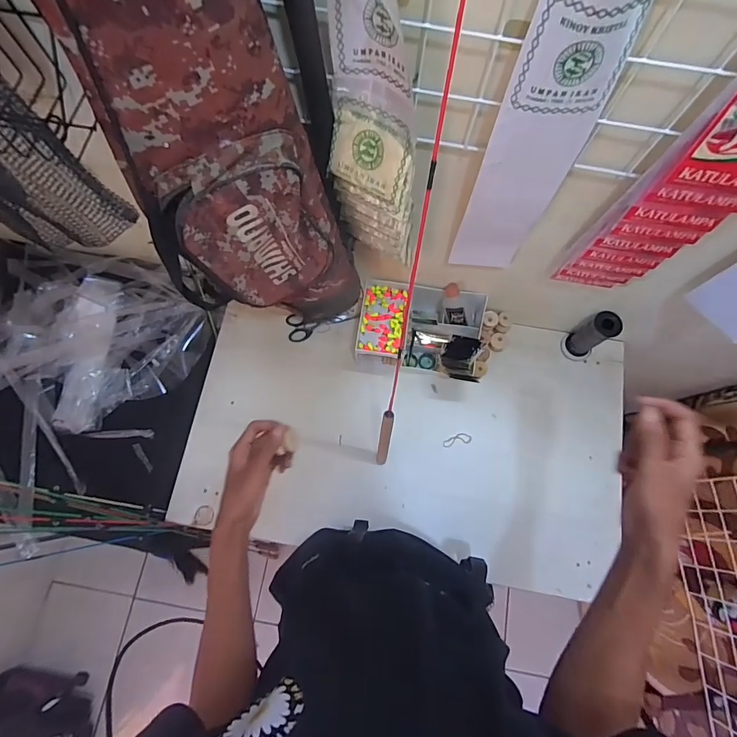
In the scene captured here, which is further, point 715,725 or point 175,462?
point 715,725

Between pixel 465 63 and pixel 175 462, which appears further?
pixel 175 462

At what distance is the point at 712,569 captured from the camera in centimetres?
88.3

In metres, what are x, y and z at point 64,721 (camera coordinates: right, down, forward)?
(-0.850, 0.986, 1.163)

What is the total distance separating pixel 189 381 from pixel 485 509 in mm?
614

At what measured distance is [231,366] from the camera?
0.832 metres

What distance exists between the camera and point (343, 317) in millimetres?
869

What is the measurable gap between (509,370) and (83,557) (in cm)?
154.9

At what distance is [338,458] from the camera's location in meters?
0.792

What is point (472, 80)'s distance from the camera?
1.295 feet

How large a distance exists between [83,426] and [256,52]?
0.705 metres

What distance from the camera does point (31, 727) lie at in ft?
3.592

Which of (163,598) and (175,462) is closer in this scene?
(175,462)

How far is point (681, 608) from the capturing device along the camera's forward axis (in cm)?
96.4

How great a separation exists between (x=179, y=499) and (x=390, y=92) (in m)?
0.724

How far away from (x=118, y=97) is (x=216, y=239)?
0.142m

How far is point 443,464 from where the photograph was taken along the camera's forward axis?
786 millimetres

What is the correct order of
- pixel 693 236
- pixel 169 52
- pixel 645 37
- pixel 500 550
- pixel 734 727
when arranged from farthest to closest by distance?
pixel 734 727 > pixel 500 550 > pixel 693 236 > pixel 645 37 > pixel 169 52

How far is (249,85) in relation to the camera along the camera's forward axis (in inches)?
13.27

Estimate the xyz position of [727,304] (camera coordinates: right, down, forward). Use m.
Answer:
(0.496, -0.088, 0.575)

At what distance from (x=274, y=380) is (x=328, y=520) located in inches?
11.28

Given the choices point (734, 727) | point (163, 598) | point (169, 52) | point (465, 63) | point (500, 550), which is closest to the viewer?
point (169, 52)

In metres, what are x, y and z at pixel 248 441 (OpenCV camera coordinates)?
(-0.159, 0.096, 0.550)
